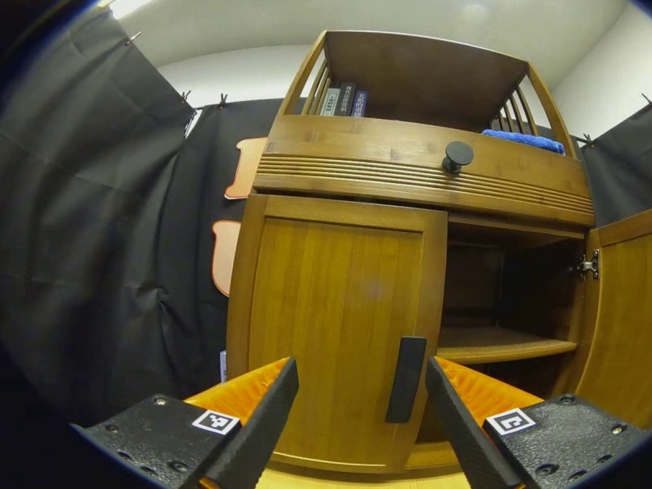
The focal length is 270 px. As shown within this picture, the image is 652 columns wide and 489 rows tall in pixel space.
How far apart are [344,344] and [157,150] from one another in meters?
1.041

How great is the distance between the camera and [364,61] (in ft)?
1.820

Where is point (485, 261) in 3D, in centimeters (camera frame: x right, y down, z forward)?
(42.6, 5.7, 61.0)

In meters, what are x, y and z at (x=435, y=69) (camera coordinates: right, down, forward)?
(0.280, -0.544, 0.519)

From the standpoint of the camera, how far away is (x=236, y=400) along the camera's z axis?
0.096 meters

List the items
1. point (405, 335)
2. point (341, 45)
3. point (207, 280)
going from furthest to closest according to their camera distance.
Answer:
point (207, 280)
point (341, 45)
point (405, 335)

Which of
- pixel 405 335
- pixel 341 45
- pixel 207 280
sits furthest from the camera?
pixel 207 280

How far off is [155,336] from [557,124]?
137.7 cm

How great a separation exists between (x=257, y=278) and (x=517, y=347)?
16.42 inches

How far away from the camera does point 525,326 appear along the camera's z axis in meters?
0.433

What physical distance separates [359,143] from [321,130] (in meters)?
0.065

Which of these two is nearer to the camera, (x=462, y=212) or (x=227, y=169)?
(x=462, y=212)

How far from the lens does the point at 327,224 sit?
336 mm

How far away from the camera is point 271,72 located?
1.303 m

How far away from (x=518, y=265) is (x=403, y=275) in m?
0.414

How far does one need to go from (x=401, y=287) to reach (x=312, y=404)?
0.761ft

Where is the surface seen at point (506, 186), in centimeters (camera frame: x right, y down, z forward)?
(25.2, -9.2, 29.8)

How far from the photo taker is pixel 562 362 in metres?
0.271

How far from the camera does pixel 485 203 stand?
0.299m

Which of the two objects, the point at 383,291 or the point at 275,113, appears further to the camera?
the point at 275,113

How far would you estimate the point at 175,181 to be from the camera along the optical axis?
919mm

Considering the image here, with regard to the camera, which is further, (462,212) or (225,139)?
(225,139)

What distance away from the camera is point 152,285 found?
2.703 feet
